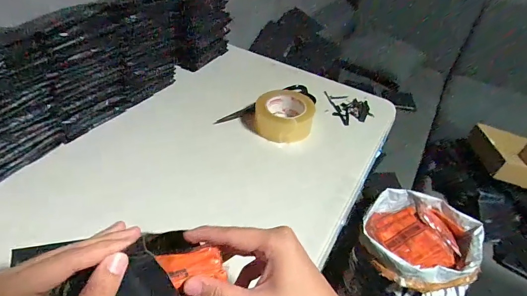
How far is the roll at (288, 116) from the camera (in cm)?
65.1
